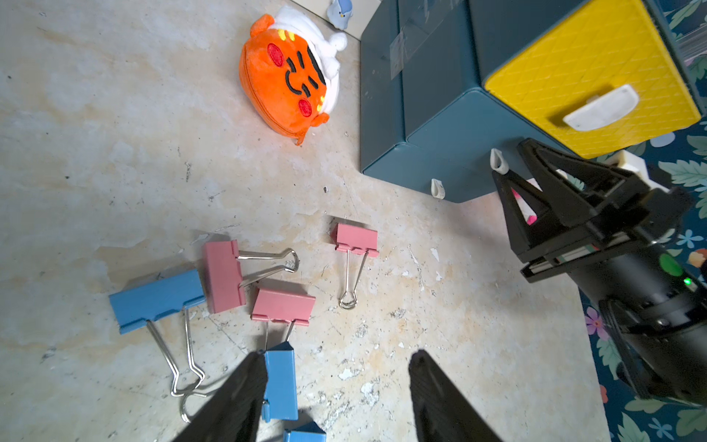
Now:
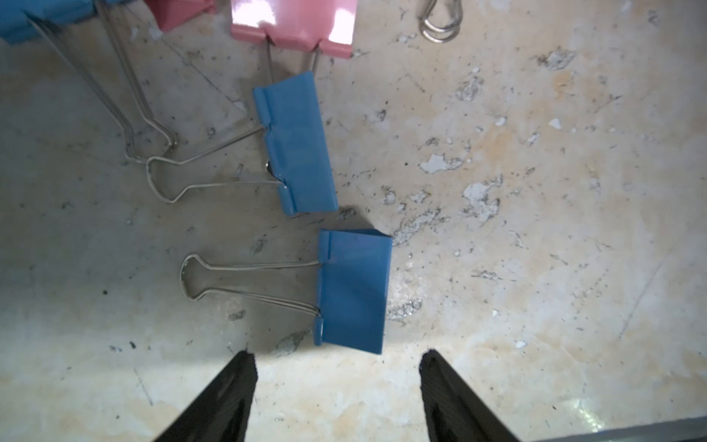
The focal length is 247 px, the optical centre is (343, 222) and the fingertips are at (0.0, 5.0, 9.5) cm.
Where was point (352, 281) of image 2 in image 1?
out of view
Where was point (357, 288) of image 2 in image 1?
out of view
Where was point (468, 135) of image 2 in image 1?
[362, 355]
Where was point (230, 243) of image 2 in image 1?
out of view
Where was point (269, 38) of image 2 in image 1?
[270, 319]
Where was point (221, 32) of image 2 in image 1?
[242, 311]
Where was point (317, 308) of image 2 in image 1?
out of view
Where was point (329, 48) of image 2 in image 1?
[299, 323]
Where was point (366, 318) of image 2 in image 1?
out of view
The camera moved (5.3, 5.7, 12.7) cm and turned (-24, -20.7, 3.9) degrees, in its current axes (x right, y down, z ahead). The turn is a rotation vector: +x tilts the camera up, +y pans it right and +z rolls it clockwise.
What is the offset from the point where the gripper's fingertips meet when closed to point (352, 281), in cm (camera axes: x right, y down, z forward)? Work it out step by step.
Match in image 1: out of view, so can't triangulate
Depth by eye ≈ 11.1 cm
Right of the camera ≈ 0.4 cm
Down from the camera ≈ 2.5 cm
Offset = (right, down, depth) − fingertips = (0.4, 2.5, 11.1) − (0.0, 5.0, 9.5) = (0.4, -2.5, 1.6) cm
Would closing now pinch that exact spot? no
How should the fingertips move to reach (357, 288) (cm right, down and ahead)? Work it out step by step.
Match in image 1: out of view, so can't triangulate
Depth by eye ≈ 11.1 cm
Right of the camera ≈ 0.7 cm
Down from the camera ≈ 2.8 cm
Offset = (right, down, depth) − fingertips = (0.7, 2.8, 11.1) − (0.0, 5.0, 9.5) = (0.7, -2.2, 1.6) cm
Would closing now pinch that exact spot? no
